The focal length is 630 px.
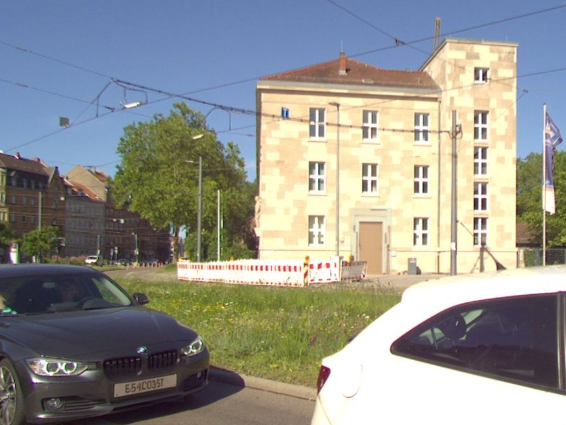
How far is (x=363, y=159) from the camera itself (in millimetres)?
42648

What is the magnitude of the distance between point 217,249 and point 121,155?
2121 centimetres

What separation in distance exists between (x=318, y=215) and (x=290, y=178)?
2.90 m

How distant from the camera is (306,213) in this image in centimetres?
4219

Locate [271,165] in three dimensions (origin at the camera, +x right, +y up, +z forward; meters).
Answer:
(-0.65, 3.00, 42.32)

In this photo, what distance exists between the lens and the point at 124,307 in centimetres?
678

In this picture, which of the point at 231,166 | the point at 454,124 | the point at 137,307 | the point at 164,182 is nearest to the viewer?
the point at 137,307

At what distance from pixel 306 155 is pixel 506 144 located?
13495 millimetres

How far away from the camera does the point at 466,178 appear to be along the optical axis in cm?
4131

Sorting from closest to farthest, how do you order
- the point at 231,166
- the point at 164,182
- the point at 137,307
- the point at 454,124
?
the point at 137,307, the point at 454,124, the point at 164,182, the point at 231,166

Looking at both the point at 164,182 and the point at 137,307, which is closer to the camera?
the point at 137,307

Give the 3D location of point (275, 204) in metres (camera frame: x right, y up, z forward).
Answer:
(-0.39, 0.47, 42.15)

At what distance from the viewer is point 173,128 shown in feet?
222

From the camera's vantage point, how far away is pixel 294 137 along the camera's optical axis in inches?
1674

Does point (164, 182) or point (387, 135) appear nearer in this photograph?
point (387, 135)

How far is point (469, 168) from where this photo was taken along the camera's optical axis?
136 feet

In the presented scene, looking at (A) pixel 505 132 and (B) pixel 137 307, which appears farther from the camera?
(A) pixel 505 132

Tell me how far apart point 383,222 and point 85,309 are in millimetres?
36756

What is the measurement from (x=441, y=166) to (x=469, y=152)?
6.80 ft

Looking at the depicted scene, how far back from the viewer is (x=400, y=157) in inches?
1683

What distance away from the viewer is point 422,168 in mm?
43208

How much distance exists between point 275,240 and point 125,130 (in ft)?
112

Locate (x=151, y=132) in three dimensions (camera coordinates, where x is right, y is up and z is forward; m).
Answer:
(-13.84, 8.31, 71.19)
